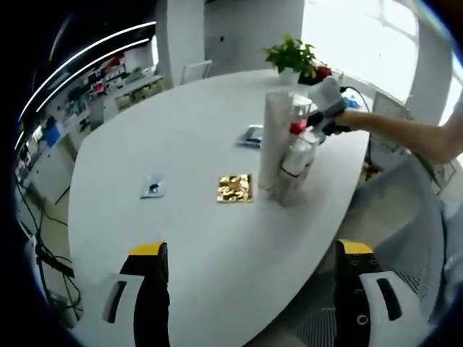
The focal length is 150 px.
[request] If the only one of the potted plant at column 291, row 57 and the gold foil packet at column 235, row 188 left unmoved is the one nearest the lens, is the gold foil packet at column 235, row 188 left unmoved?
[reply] yes
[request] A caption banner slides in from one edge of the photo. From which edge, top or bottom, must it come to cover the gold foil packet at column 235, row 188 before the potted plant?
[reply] bottom
